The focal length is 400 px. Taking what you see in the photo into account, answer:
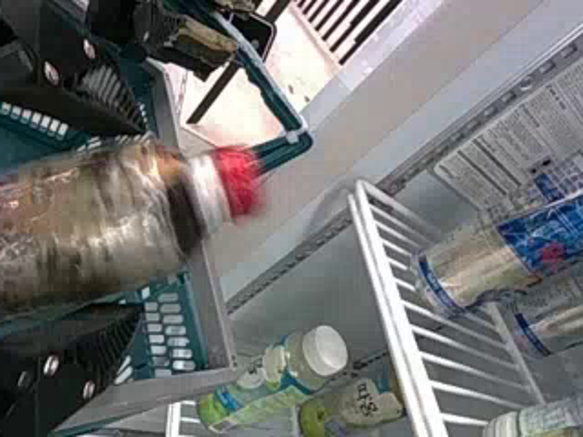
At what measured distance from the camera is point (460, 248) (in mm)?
259

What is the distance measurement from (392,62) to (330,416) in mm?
393

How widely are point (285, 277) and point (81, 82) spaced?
1.069 ft

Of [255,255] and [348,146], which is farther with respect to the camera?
[255,255]

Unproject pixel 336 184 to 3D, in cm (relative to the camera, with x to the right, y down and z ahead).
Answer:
(3.8, -2.9, 34.0)

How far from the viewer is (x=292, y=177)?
13.39 inches

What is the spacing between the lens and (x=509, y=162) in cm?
34.0

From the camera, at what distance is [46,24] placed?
114 mm

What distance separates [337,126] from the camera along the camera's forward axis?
30.3 centimetres

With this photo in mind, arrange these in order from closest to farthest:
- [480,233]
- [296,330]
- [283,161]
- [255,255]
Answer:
1. [480,233]
2. [283,161]
3. [255,255]
4. [296,330]

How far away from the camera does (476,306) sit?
0.265 metres

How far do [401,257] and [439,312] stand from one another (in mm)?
46

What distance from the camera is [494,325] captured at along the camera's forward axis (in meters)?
0.346

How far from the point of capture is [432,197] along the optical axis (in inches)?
14.19

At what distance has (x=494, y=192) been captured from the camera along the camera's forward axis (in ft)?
1.195

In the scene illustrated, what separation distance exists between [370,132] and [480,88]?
8.1 cm

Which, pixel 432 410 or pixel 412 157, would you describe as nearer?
pixel 432 410

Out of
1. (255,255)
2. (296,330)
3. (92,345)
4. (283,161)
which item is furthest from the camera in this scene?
(296,330)

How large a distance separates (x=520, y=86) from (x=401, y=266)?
154 millimetres

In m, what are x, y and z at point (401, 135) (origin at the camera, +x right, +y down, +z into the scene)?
(0.085, -0.065, 0.309)

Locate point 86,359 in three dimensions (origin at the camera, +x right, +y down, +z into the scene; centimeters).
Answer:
(-6.6, 4.5, 12.4)

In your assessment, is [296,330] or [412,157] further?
[296,330]

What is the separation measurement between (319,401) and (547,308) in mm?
277
